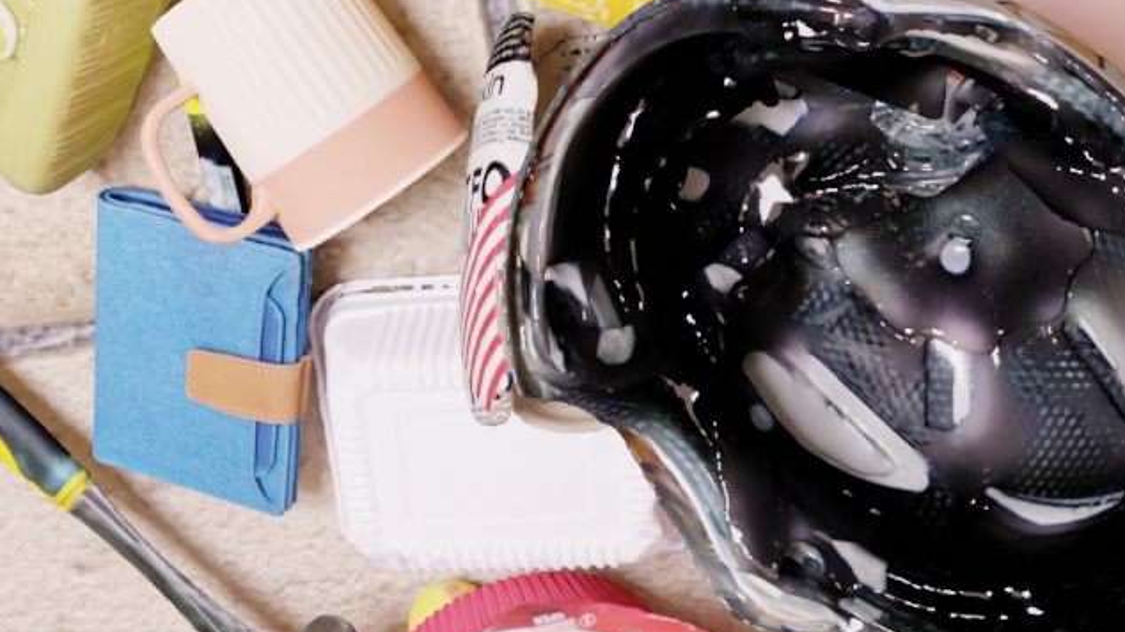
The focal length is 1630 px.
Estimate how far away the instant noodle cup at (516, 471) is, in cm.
70.4
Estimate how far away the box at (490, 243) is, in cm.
64.4
